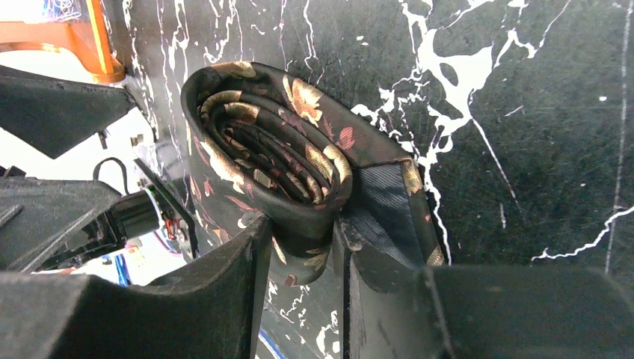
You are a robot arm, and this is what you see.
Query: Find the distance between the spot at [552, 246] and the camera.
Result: 109 mm
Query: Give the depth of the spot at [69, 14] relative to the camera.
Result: 381 mm
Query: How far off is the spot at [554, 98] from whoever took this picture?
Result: 95 mm
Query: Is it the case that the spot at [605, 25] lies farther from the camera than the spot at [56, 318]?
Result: Yes
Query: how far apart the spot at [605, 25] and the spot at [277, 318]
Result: 301 mm
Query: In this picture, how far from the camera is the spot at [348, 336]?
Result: 90 mm
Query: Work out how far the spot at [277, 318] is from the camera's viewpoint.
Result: 306 mm
